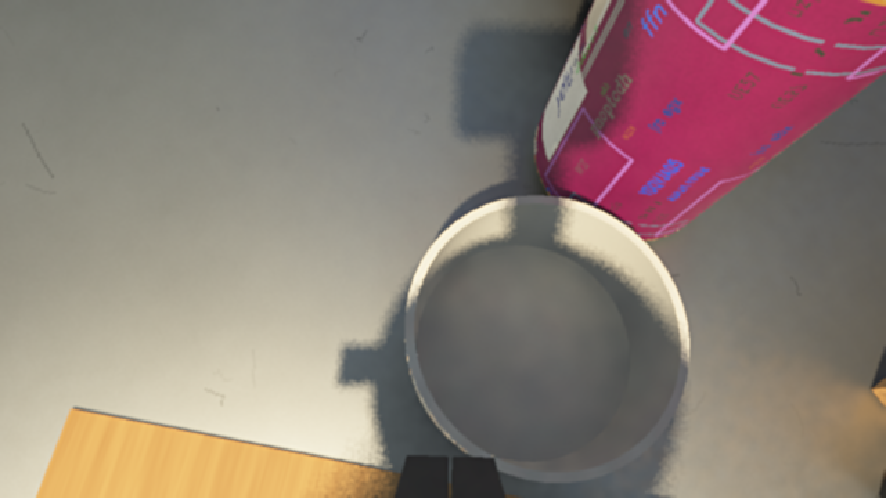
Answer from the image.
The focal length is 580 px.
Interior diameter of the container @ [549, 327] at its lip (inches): 2.8
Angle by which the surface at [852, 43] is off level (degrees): 90
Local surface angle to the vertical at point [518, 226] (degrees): 4
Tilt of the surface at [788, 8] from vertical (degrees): 0
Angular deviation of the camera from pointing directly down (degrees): 20
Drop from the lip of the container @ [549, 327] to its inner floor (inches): 1.2
